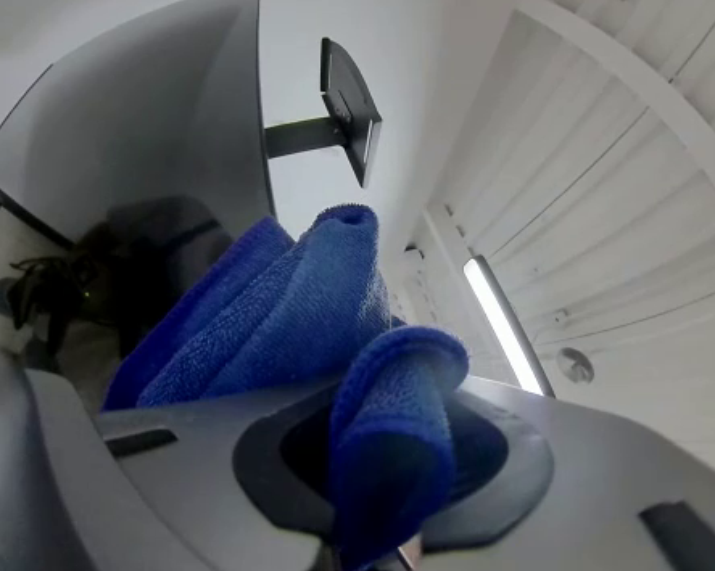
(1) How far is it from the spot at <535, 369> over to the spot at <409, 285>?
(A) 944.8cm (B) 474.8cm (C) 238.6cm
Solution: C
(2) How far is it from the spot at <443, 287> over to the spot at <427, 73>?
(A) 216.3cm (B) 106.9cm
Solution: A
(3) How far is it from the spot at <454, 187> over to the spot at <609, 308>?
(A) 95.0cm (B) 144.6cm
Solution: B
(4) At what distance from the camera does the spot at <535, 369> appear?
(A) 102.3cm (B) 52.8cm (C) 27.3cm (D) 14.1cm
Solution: A
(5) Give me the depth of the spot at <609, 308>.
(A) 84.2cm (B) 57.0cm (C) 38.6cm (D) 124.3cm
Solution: A
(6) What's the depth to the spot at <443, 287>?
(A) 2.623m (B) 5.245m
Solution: A
